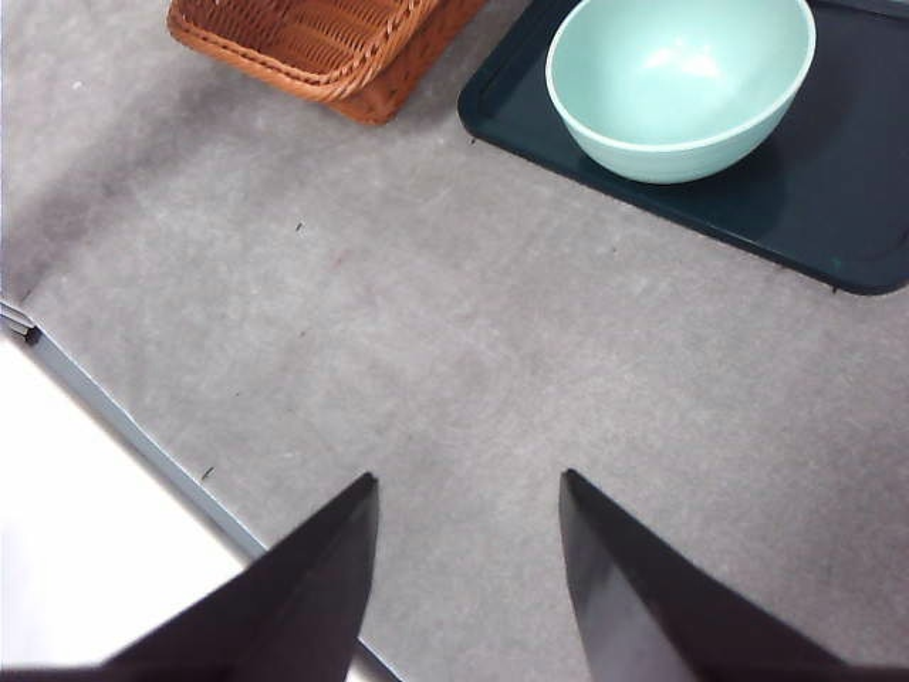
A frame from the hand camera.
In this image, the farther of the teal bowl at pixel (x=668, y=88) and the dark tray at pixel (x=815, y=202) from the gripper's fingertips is the teal bowl.
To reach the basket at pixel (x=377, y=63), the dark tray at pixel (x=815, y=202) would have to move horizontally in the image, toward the left.
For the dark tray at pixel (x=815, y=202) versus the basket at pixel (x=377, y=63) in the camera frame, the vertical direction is down.
